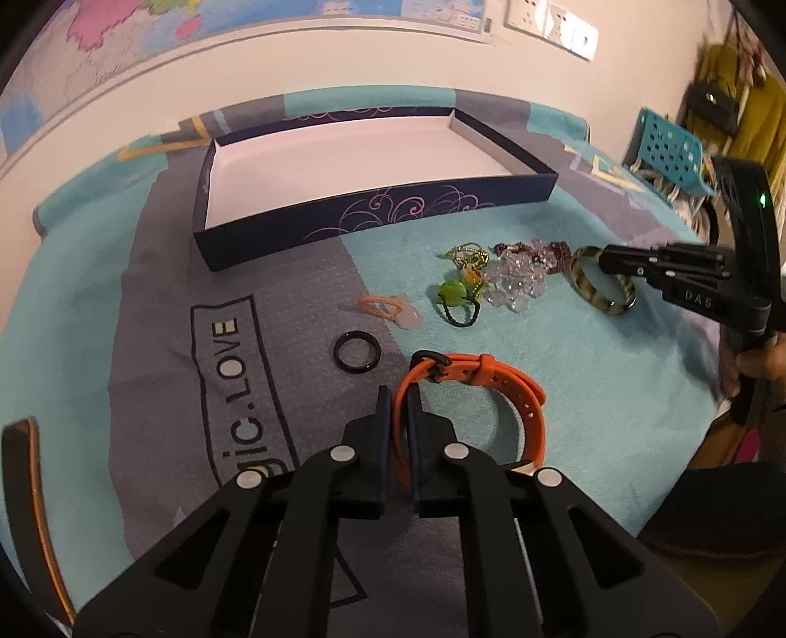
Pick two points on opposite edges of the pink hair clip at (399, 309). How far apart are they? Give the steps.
Actual span ≈ 3.3 cm
Edges: (365, 295), (422, 319)
Apparent span = √((422 − 365)² + (319 − 295)²) = 62 px
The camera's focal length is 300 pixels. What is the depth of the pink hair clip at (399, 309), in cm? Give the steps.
Distance from the camera = focal length × actual span / apparent span = 300 × 3.3 / 62 = 16.0 cm
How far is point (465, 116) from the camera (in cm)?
31.0
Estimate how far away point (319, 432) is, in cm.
11.8
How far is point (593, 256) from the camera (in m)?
0.204
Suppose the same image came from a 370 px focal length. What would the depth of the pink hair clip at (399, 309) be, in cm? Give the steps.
Distance from the camera = focal length × actual span / apparent span = 370 × 3.3 / 62 = 19.7 cm
